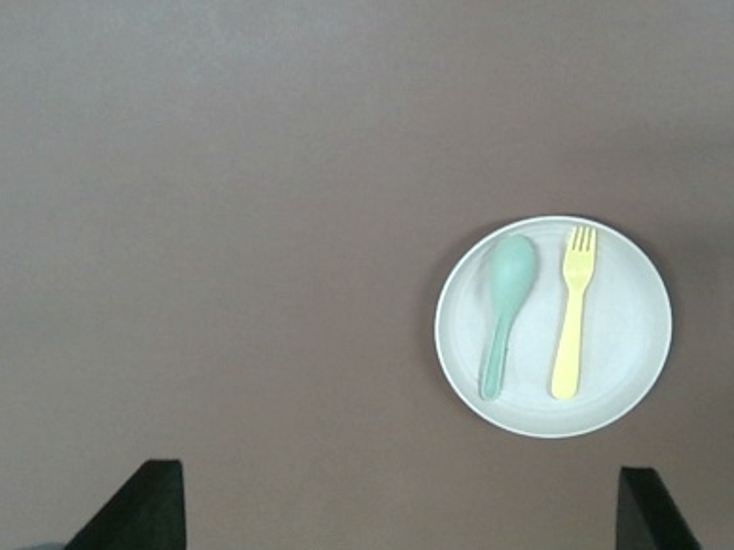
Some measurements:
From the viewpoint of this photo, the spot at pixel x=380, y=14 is 0.582 metres away.
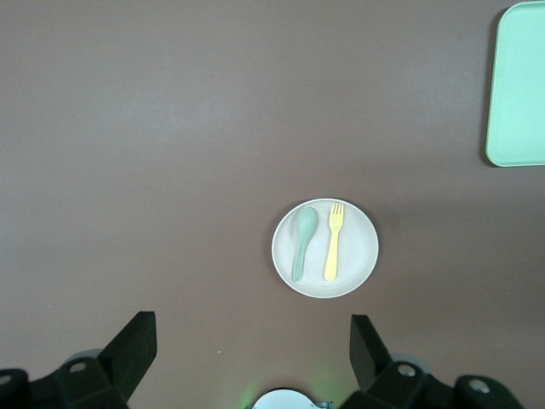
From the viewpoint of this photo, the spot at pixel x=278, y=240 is 0.642 metres away.
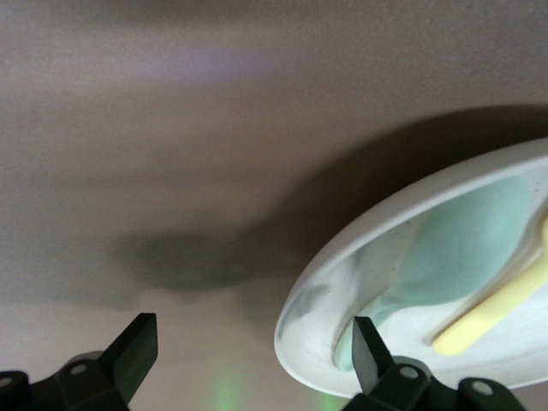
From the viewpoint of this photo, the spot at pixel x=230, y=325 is 0.184 metres away.
